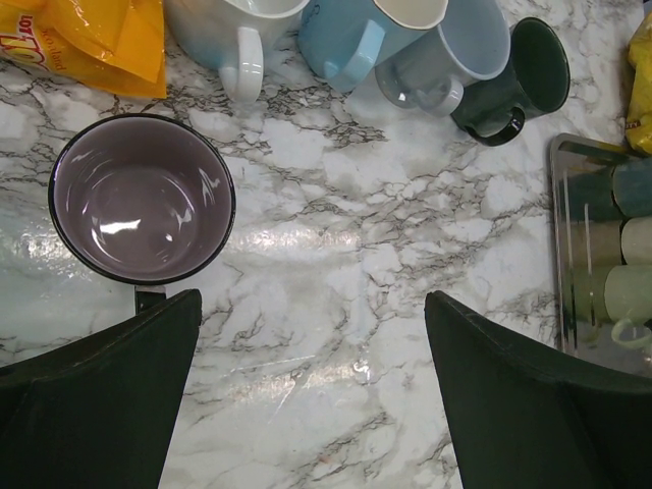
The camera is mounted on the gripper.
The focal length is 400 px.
From where this photo was taken, how far away is the spot at x=96, y=472?
A. 419 mm B. 144 mm C. 245 mm D. 84 mm
D
How long would a straight line from the spot at x=101, y=339 to the spot at x=20, y=317 be?
A. 338 mm B. 202 mm
B
Tell me which of the spot at x=334, y=392 and the spot at x=632, y=203 is more distant from the lens.
A. the spot at x=334, y=392 B. the spot at x=632, y=203
B
Depth-wise, which is further back, the spot at x=20, y=317 or the spot at x=101, y=339?
A. the spot at x=20, y=317 B. the spot at x=101, y=339
A
Could you figure out which of the spot at x=116, y=130 and the spot at x=488, y=179 is farther away?
A. the spot at x=488, y=179 B. the spot at x=116, y=130
A
